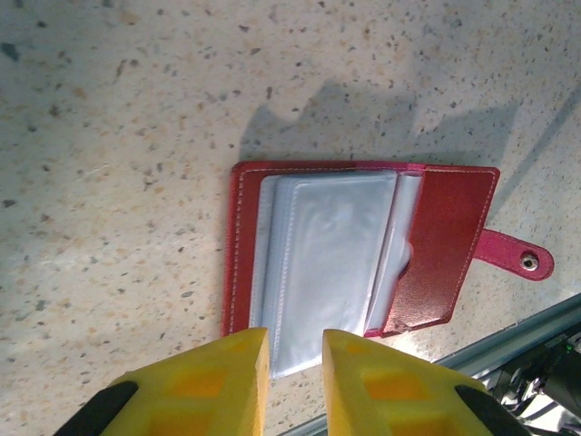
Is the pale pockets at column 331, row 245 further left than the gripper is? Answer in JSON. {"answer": false}
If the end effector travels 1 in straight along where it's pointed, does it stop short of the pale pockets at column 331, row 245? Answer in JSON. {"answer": true}
